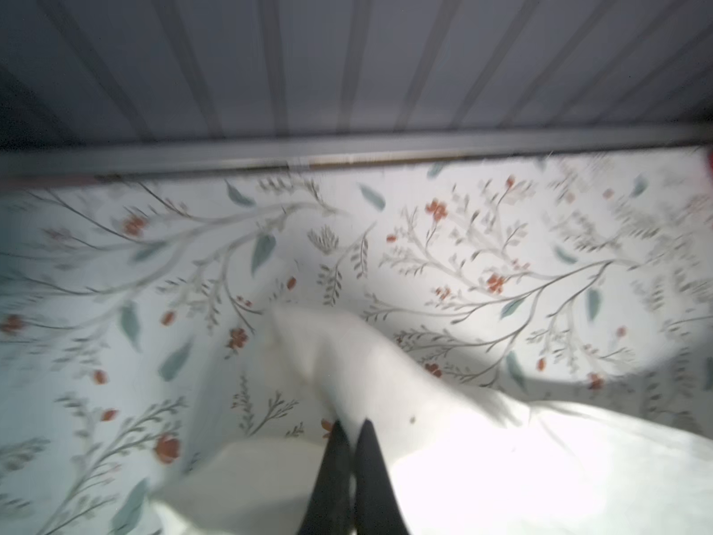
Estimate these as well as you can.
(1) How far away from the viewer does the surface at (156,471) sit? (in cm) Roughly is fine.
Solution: 18 cm
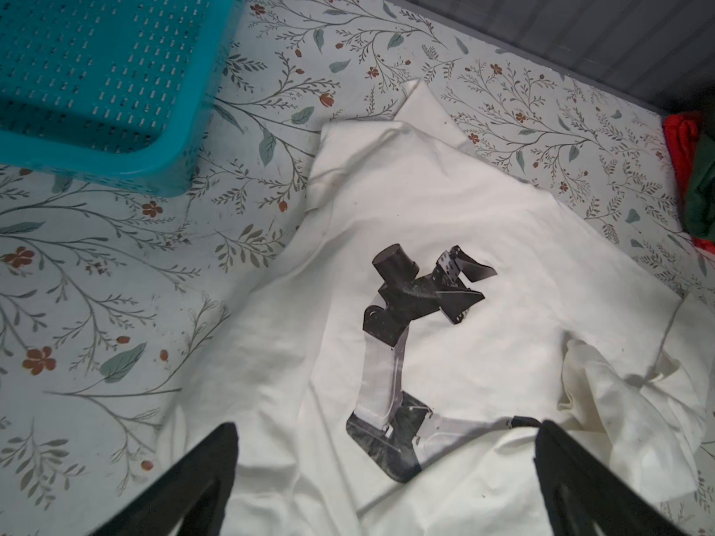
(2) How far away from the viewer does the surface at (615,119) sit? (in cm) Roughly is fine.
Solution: 43 cm
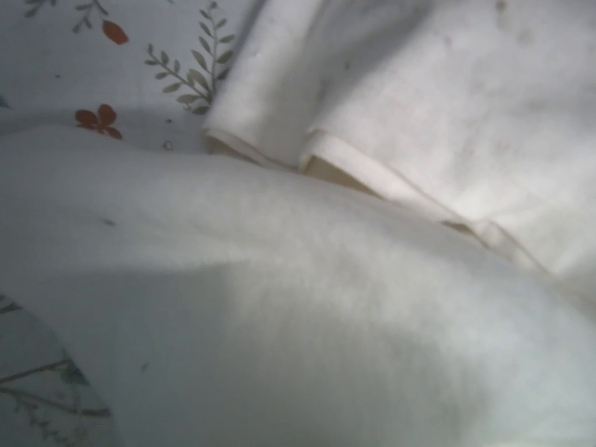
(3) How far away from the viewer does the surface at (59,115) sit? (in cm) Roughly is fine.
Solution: 9 cm
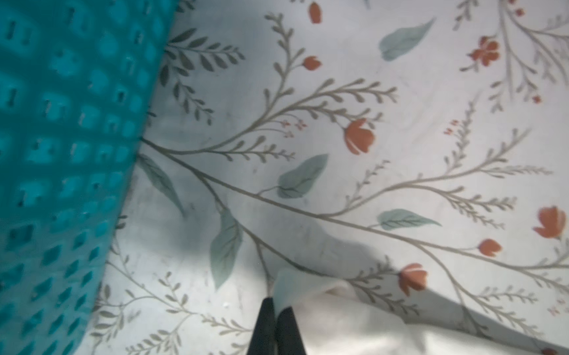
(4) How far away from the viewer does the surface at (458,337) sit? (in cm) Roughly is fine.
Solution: 12 cm
